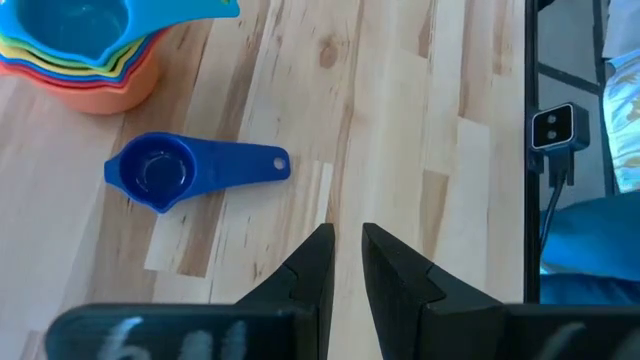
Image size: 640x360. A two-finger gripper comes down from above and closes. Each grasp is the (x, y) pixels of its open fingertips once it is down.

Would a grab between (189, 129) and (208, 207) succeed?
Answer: Yes

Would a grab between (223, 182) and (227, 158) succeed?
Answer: No

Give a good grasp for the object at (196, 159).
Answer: [[206, 214], [209, 131]]

